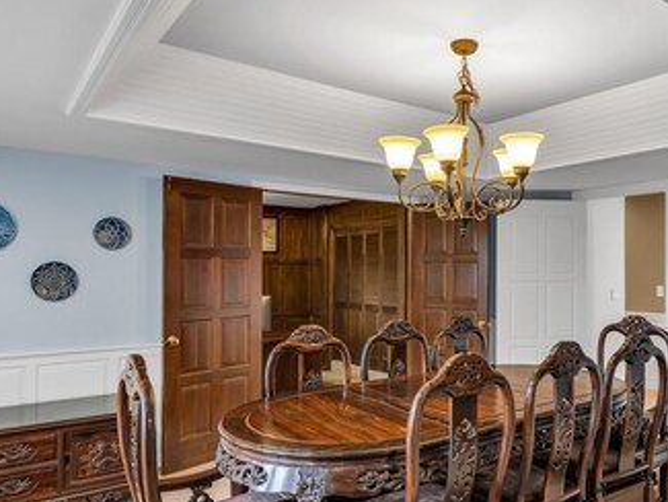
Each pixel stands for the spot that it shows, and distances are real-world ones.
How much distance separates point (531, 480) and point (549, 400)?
0.43 metres

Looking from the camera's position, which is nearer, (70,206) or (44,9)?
(44,9)

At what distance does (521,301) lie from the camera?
16.0ft

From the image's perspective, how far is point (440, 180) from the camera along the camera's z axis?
278 centimetres

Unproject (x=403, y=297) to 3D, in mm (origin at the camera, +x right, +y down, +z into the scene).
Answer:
(675, 437, 5153)

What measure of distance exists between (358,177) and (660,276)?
365cm

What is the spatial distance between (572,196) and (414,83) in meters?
2.50

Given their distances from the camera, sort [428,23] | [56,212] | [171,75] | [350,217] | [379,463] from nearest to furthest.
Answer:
[379,463] → [428,23] → [171,75] → [56,212] → [350,217]

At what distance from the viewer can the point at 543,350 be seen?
16.0 feet

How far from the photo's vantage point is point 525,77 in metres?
3.03

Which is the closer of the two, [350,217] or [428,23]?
[428,23]

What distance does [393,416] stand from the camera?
2.34 m

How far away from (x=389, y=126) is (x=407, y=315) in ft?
6.25

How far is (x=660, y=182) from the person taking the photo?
431cm

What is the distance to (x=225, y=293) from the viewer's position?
4393mm

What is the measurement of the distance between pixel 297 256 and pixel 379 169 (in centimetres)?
338

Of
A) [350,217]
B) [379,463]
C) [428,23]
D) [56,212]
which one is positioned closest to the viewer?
[379,463]

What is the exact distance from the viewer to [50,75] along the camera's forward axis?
8.35 ft

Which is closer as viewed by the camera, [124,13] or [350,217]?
[124,13]

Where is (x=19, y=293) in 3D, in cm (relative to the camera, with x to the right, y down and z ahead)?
(-192, 29, 404)

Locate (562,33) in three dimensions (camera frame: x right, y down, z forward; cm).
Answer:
(105, -99, 246)

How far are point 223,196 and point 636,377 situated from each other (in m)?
3.14

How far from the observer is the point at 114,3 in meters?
1.89
